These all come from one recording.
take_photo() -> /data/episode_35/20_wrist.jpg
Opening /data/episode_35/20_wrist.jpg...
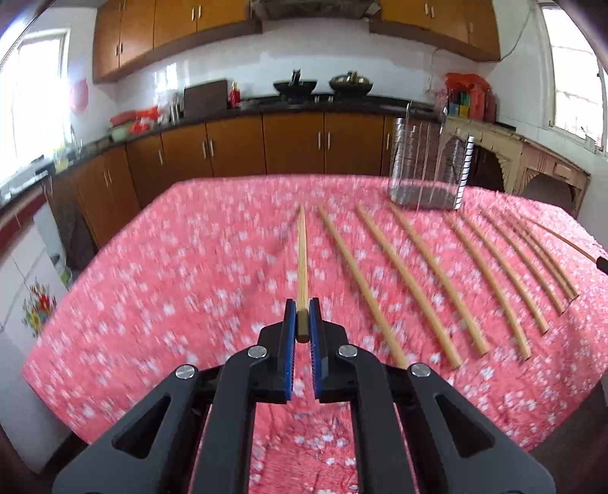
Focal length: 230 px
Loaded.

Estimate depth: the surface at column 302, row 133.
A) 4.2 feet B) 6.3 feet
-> A
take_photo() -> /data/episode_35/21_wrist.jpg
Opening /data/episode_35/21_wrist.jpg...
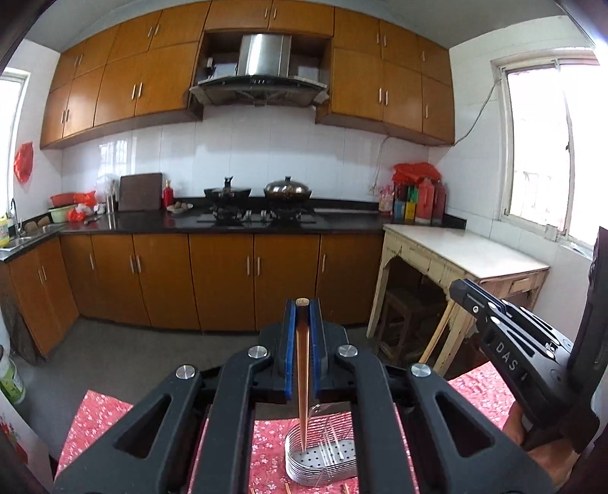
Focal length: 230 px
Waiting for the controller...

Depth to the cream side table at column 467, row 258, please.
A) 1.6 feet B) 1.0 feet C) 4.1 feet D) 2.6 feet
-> D
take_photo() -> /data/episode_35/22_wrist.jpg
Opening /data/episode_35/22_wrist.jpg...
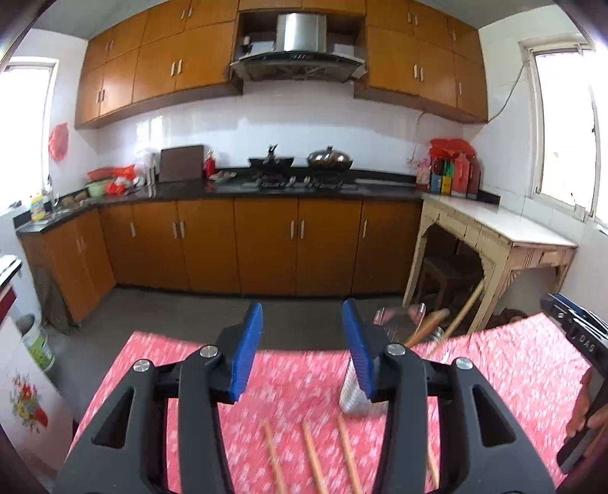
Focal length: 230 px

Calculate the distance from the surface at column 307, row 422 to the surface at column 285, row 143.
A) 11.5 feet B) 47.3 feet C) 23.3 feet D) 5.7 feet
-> D
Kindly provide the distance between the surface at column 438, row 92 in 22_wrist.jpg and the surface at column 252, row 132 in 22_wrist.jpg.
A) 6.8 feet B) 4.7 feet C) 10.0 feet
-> B
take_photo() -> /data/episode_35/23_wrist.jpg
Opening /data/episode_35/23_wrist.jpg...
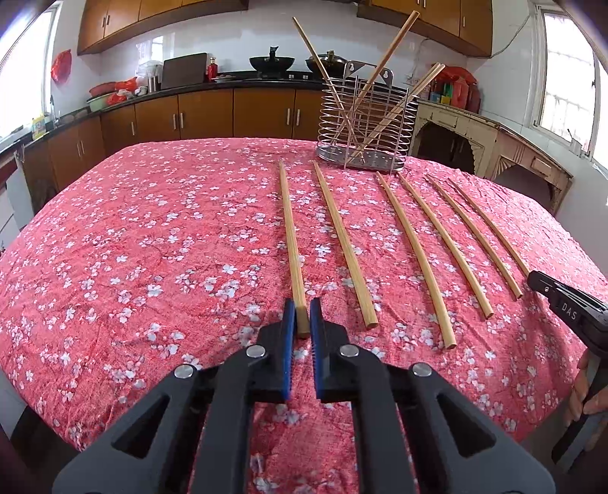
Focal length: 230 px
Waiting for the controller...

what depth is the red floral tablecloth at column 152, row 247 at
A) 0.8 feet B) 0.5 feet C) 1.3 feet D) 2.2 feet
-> B
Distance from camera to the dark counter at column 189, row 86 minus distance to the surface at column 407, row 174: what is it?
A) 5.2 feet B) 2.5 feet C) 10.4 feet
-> B
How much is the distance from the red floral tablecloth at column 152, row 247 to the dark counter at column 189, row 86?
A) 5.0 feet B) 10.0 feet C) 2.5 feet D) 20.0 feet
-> A
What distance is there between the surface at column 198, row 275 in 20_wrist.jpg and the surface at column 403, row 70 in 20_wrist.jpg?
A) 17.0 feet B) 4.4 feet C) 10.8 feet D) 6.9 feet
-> D
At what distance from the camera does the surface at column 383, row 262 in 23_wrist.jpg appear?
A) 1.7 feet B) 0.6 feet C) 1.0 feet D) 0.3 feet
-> B
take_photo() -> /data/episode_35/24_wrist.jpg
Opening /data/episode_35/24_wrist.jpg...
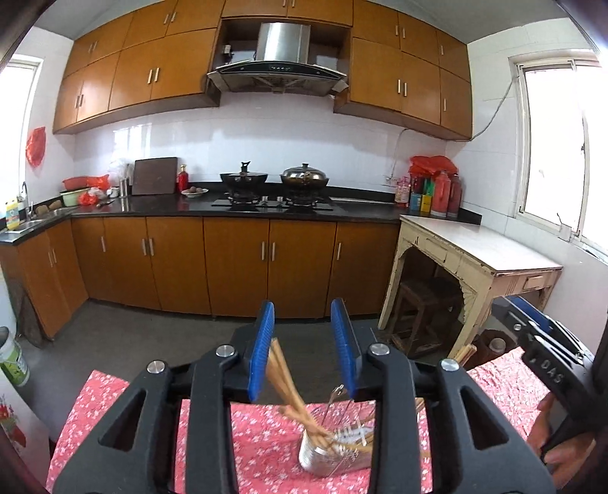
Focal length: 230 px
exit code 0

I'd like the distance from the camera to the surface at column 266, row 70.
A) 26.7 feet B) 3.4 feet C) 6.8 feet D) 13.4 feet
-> B
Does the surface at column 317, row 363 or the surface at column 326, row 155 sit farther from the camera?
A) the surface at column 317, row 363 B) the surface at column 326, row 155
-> B
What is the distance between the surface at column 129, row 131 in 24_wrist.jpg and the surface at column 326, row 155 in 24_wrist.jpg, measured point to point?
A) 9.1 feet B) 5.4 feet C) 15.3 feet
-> B
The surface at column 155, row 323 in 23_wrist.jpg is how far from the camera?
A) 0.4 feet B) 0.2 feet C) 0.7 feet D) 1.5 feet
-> A
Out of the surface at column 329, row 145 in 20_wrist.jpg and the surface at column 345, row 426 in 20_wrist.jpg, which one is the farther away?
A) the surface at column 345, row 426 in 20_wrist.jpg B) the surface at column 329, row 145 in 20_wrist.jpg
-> B
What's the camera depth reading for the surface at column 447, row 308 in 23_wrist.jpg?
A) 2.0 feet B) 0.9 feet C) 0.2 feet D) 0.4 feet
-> D
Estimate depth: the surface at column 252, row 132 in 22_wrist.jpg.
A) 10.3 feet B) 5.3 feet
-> B
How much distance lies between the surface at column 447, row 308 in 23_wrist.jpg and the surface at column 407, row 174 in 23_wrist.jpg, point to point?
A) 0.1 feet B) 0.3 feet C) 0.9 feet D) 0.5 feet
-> C
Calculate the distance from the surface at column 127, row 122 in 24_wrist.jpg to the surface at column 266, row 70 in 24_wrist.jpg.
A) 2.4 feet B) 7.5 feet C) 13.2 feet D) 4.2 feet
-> D
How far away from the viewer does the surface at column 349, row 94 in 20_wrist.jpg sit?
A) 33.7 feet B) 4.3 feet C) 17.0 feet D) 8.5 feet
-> B
